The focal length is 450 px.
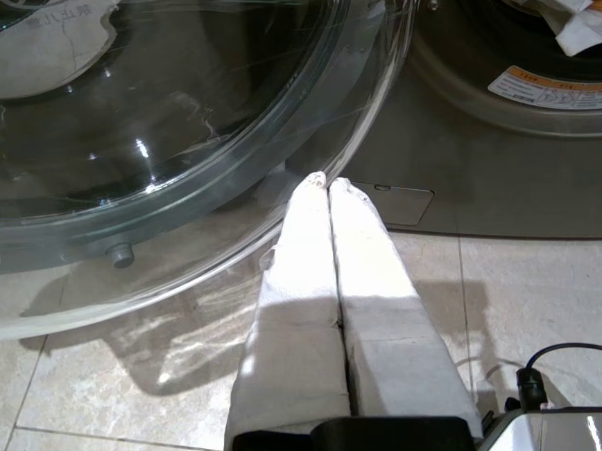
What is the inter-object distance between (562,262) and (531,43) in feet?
1.475

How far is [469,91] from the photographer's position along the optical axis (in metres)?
0.542

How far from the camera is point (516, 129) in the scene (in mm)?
559

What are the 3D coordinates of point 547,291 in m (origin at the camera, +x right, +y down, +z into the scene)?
(0.418, 0.112, 0.777)

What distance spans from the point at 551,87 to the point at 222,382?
1.962 ft

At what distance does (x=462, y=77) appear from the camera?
20.98 inches

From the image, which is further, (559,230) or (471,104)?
(559,230)

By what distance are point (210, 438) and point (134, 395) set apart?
13.4 cm

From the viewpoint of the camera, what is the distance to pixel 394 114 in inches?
22.04

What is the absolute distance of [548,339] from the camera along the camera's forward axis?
73.6 cm

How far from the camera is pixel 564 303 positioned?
76.7 centimetres

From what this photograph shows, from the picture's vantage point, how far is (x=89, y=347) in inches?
27.49

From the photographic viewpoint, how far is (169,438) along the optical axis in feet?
2.093

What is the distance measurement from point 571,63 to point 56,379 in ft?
2.684

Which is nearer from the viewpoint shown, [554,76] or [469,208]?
[554,76]

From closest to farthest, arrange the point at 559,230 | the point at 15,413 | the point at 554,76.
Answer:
the point at 554,76 → the point at 15,413 → the point at 559,230

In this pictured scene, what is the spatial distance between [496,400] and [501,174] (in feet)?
1.111

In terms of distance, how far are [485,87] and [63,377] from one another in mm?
721

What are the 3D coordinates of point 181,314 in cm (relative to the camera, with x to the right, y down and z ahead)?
(-19.8, 14.7, 73.1)

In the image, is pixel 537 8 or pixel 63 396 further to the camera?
pixel 63 396

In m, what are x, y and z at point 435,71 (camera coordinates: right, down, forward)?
(0.153, -0.176, 0.519)

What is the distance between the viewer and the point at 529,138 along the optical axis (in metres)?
0.568

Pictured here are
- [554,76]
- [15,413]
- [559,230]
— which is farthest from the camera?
[559,230]
